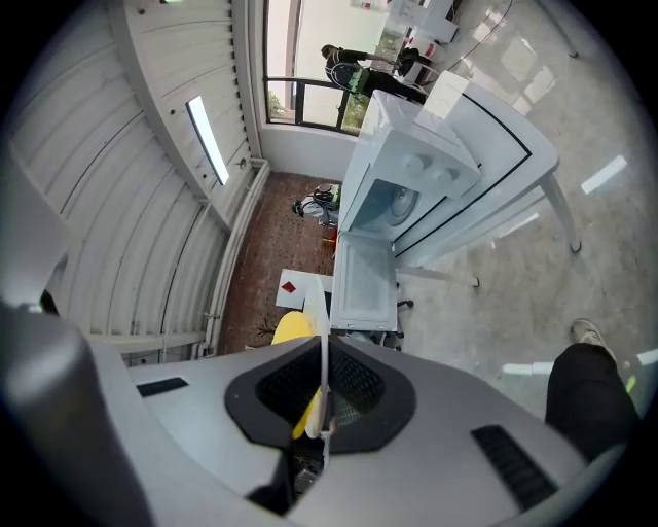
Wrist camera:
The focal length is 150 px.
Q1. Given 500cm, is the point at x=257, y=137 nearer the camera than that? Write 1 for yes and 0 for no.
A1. 1

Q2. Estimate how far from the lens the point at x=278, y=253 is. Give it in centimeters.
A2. 302.2cm

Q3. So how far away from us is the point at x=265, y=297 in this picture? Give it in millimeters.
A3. 2710mm

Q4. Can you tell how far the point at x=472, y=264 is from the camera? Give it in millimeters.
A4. 941mm

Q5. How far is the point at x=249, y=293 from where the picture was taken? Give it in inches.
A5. 106.0in

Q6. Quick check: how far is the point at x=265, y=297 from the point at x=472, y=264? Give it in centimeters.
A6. 292.7cm

